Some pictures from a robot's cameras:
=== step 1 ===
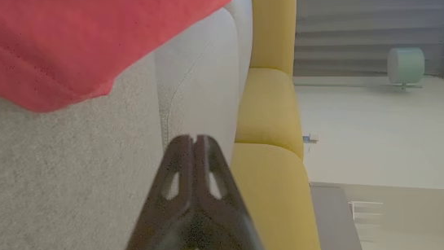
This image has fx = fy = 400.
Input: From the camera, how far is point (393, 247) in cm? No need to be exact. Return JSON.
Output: {"value_cm": 204}
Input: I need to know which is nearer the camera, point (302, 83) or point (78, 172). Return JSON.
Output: {"value": "point (78, 172)"}
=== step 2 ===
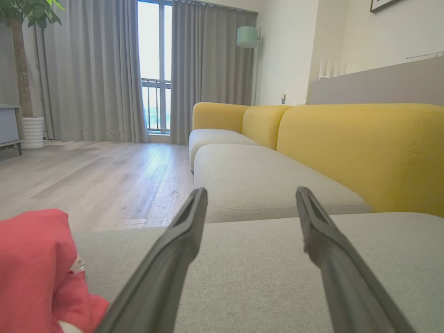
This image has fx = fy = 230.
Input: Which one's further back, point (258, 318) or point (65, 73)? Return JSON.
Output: {"value": "point (65, 73)"}
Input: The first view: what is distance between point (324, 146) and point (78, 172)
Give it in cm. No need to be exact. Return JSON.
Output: {"value_cm": 237}
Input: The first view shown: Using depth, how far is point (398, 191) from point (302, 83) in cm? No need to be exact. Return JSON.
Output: {"value_cm": 173}
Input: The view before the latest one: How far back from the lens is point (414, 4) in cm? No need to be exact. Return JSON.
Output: {"value_cm": 350}
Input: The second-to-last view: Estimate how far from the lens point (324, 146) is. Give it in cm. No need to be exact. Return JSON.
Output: {"value_cm": 248}
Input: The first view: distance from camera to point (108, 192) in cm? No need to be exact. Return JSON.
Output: {"value_cm": 25}
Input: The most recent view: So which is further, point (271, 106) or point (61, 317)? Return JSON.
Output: {"value": "point (271, 106)"}
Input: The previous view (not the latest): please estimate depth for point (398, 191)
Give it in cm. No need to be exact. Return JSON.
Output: {"value_cm": 205}
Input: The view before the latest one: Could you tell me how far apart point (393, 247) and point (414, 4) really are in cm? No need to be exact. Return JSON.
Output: {"value_cm": 234}
